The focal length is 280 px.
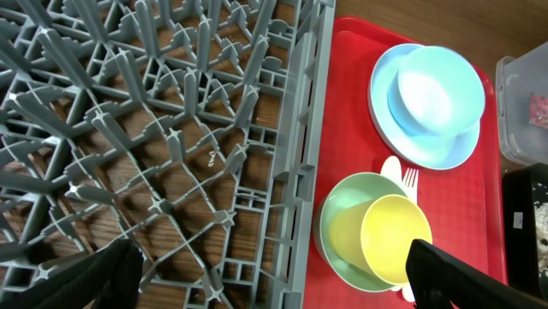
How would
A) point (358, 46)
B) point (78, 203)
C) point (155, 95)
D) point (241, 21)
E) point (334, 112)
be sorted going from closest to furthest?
point (78, 203) → point (155, 95) → point (241, 21) → point (334, 112) → point (358, 46)

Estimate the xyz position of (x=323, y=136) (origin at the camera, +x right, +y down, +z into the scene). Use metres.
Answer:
(0.061, -0.024, 0.346)

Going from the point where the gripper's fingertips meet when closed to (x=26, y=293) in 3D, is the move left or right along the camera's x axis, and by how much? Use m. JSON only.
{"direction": "left", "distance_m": 0.053}

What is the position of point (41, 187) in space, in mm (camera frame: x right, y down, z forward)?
(-198, 27, 234)

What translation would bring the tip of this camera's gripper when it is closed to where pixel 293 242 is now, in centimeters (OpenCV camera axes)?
(1.6, 3.4, 12.1)

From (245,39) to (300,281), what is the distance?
277 millimetres

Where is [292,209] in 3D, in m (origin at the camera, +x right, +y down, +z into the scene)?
(0.015, 0.046, 0.238)

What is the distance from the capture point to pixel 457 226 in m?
0.37

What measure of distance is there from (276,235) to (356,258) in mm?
77

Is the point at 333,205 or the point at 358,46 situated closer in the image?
the point at 333,205

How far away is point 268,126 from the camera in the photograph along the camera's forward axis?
32.9 cm

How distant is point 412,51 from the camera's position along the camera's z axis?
0.40 meters

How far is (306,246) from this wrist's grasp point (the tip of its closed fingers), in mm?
120

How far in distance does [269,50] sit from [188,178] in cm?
18.6

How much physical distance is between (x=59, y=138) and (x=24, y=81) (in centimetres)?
6.4

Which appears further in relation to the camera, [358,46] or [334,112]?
[358,46]

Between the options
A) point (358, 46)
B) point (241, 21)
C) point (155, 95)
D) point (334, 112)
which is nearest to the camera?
point (155, 95)

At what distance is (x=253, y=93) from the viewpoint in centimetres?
23.0

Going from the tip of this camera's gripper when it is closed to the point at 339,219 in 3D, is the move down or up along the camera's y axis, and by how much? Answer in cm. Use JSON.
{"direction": "down", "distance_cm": 3.0}

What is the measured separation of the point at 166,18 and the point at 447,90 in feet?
1.31

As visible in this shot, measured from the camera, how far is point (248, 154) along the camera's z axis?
313 mm

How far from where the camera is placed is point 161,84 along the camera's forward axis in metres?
0.28

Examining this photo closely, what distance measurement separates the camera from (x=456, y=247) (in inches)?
14.38

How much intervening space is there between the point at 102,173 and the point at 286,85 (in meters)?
0.22

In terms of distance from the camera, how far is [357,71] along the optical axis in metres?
0.38

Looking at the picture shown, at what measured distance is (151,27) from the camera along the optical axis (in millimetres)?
249

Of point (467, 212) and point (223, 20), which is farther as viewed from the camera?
point (467, 212)
